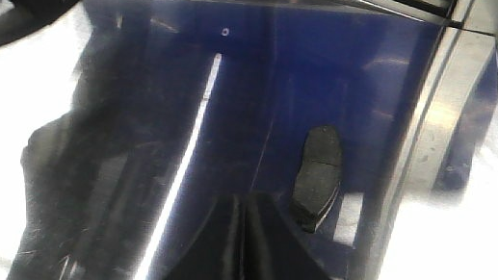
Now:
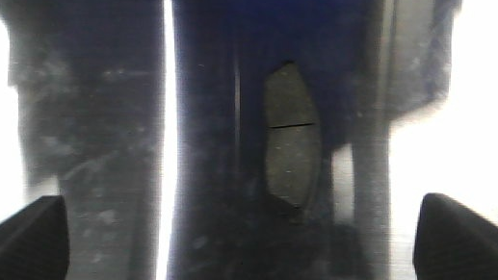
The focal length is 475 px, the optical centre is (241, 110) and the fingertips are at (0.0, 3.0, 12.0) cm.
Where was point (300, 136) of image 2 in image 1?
[327, 170]
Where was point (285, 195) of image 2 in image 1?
[305, 203]
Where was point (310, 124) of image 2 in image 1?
[337, 166]
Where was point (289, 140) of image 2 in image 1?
[318, 170]
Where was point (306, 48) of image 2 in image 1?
[343, 124]
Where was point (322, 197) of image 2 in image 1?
[331, 220]
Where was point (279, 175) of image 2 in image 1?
[304, 190]
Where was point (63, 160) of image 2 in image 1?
[138, 135]
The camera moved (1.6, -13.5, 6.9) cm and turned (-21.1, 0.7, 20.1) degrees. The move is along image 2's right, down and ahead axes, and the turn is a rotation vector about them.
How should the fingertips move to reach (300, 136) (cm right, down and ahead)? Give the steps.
Match in image 1: (327, 170)
Lens distortion: small
Corrected for the turn = (327, 170) rotated by (21.1, -0.7, -20.1) degrees = (308, -38)
Parallax in y = -38 - 136 = -174 px
Pixels from centre = -38 - 110 = -148 px
Depth = (focal length * move down - pixels from centre * move ahead) / parallax = (475 * (-13.5) - (-148) * 6.9) / (-174) = (-6412.5 - (-1021.2)) / (-174) = -5391.3 / (-174) = 31.0 cm
Right of the camera = (x - centre x) * depth / focal length = (300 - 241) * 31.0 / 475 = 3.9 cm
Down from the camera = (y - centre y) * depth / focal length = (136 - 110) * 31.0 / 475 = 1.7 cm
Offset = (right, down, depth) - fingertips = (3.9, 1.7, 31.0) - (0.0, 3.0, 12.0) = (3.9, -1.3, 19.0) cm
Between the fingers? no
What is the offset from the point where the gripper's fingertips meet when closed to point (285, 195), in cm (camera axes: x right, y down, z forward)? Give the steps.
Match in image 1: (305, 203)
Lens distortion: small
Corrected for the turn = (305, 203) rotated by (21.1, -0.7, -20.1) degrees = (297, 3)
Parallax in y = 3 - 195 = -192 px
Pixels from centre = 3 - 110 = -107 px
Depth = (focal length * move down - pixels from centre * move ahead) / parallax = (475 * (-13.5) - (-107) * 6.9) / (-192) = (-6412.5 - (-738.3)) / (-192) = -5674.2 / (-192) = 29.6 cm
Right of the camera = (x - centre x) * depth / focal length = (285 - 241) * 29.6 / 475 = 2.7 cm
Down from the camera = (y - centre y) * depth / focal length = (195 - 110) * 29.6 / 475 = 5.3 cm
Offset = (right, down, depth) - fingertips = (2.7, 5.3, 29.6) - (0.0, 3.0, 12.0) = (2.7, 2.3, 17.6) cm
Between the fingers? no
